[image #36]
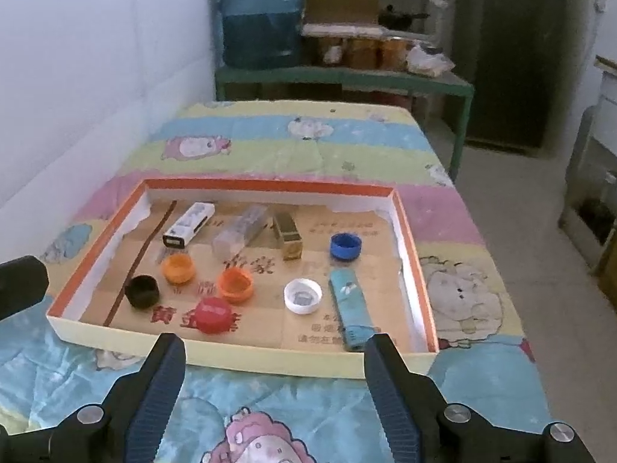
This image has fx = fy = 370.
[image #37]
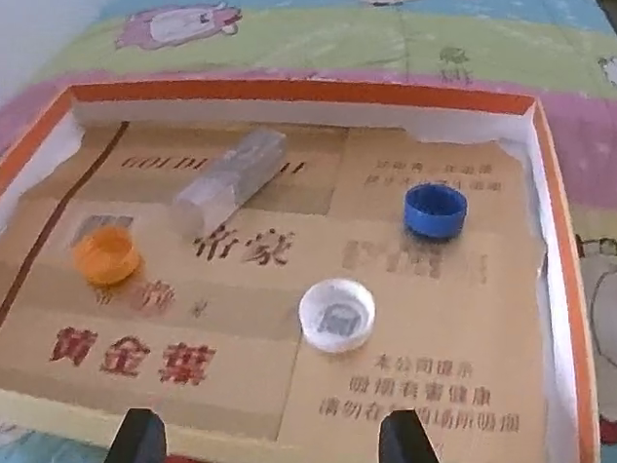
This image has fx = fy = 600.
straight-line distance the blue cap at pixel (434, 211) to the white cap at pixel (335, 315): 0.08 m
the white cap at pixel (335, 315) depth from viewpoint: 0.25 m
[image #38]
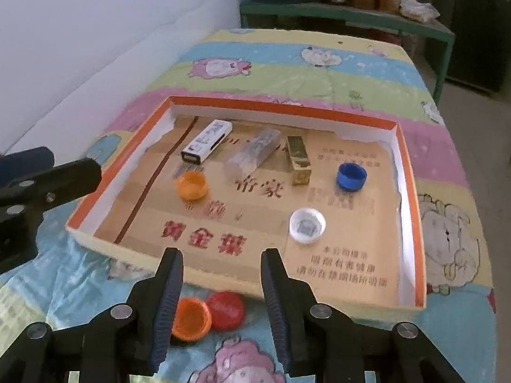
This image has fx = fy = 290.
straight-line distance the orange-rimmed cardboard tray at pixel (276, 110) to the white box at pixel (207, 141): 0.10 m
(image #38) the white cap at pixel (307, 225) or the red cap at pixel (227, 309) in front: the red cap
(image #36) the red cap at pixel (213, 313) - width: 0.03 m
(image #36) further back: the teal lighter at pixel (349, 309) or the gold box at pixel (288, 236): the gold box
